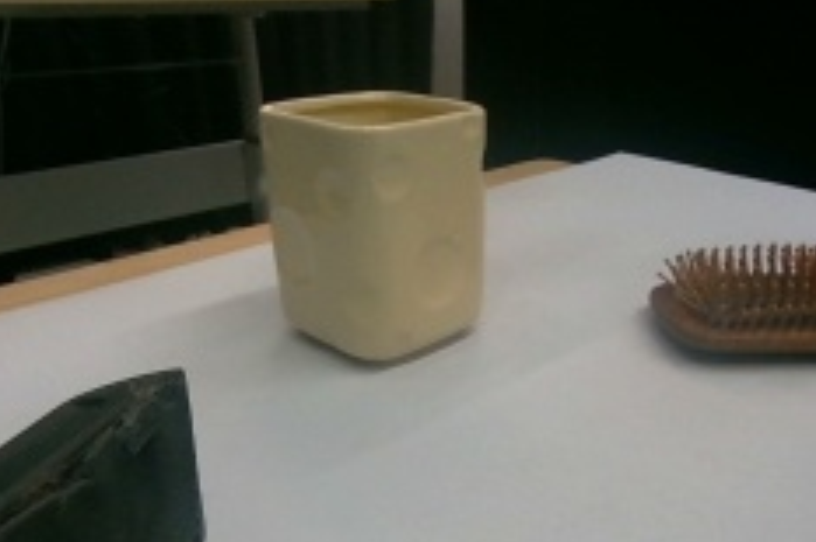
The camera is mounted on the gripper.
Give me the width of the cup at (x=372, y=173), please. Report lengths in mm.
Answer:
96 millimeters
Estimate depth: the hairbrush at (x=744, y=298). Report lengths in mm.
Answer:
380 millimeters
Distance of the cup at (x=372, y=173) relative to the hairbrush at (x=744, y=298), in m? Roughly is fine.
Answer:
0.19 meters
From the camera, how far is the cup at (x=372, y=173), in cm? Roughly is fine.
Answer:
31 centimeters
